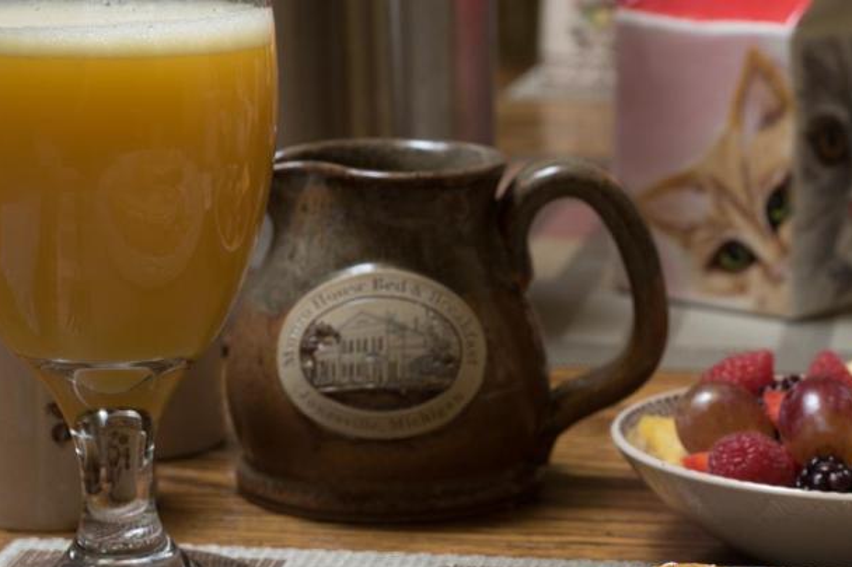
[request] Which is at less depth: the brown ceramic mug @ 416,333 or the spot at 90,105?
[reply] The spot at 90,105
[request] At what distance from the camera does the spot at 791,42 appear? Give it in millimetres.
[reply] 948 mm
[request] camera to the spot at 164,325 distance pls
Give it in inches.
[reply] 26.1 in
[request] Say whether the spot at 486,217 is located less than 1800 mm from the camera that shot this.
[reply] Yes
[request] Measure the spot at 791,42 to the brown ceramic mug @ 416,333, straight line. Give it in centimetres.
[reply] 26.7 cm
